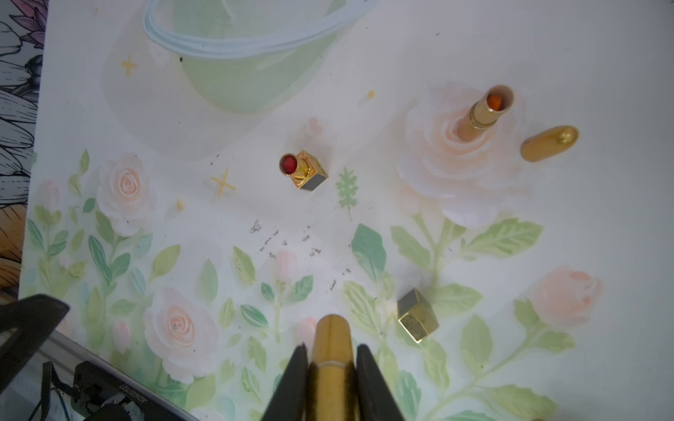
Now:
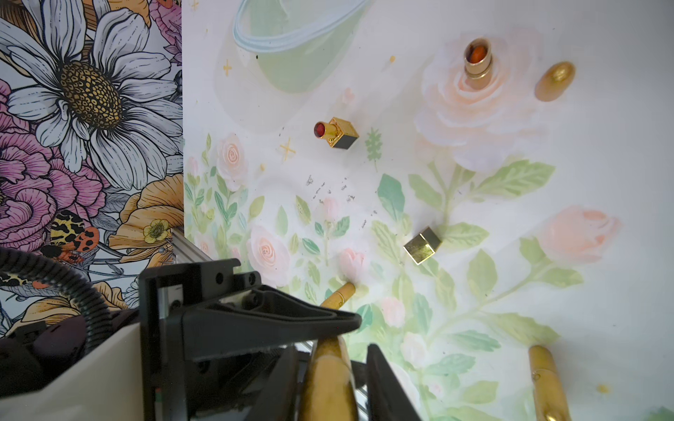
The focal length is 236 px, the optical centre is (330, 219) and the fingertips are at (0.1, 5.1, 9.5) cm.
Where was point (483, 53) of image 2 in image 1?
[502, 102]
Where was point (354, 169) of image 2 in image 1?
[320, 216]
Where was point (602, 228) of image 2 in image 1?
[588, 289]
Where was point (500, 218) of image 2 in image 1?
[492, 278]
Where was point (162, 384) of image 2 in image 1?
out of view
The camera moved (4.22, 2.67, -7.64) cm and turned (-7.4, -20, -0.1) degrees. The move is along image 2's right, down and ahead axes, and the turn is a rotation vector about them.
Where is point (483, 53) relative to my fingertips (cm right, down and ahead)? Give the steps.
In image 1: (502, 102)
Lens distortion: small
Corrected for the turn = (502, 102) rotated by (7.4, 20, 0.1) degrees = (716, -9)
Parallax in x = 716 - 483 = 233 px
Pixels from centre = 716 - 330 = 386 px
Depth = (focal length * move right - pixels from centre * move ahead) / parallax = (236 * 4.22 - 386 * (-7.64)) / 233 = (995.92 - (-2949.04)) / 233 = 3944.96 / 233 = 16.9 cm
Right of the camera ~ 10.9 cm
Down from the camera ~ -11.1 cm
From the fingertips = (right, down, depth) - fingertips = (10.9, -11.1, 16.9) - (0.1, 5.1, 9.5) = (10.8, -16.2, 7.4) cm
Between the fingers? no
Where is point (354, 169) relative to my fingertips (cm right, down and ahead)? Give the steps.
In image 1: (320, 216)
Lens distortion: small
Corrected for the turn = (320, 216) rotated by (7.4, 20, 0.1) degrees = (405, 184)
Parallax in x = 405 - 354 = 51 px
Pixels from centre = 405 - 330 = 75 px
Depth = (focal length * move right - pixels from centre * move ahead) / parallax = (236 * 4.22 - 75 * (-7.64)) / 51 = (995.92 - (-573)) / 51 = 1568.92 / 51 = 30.8 cm
Right of the camera ~ 3.0 cm
Down from the camera ~ -6.0 cm
From the fingertips = (right, down, depth) - fingertips = (3.0, -6.0, 30.8) - (0.1, 5.1, 9.5) = (2.9, -11.1, 21.3) cm
Between the fingers? no
